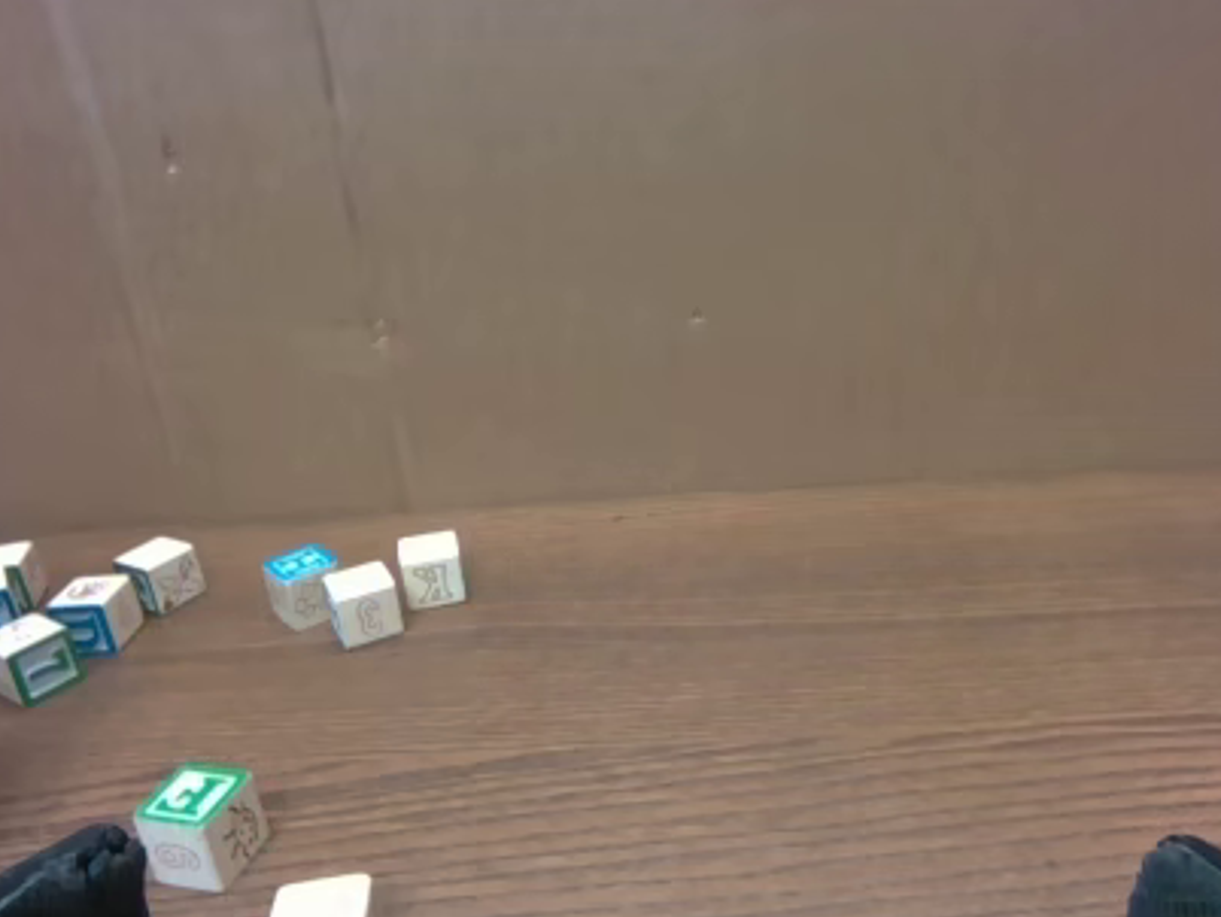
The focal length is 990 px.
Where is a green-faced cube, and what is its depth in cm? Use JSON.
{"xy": [201, 818], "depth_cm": 33.9}
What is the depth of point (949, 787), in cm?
37.4
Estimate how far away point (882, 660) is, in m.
0.452
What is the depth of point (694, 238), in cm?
56.6
